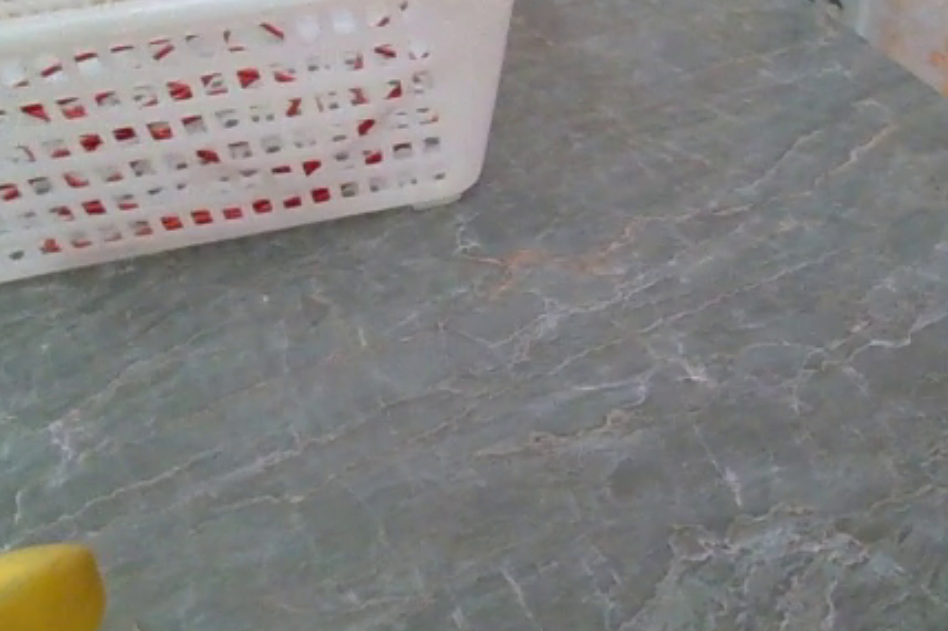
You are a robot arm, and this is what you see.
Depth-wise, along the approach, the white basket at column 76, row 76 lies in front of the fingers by 17.4 cm.
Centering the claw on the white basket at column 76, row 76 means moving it 13.2 cm left and 1.5 cm up.
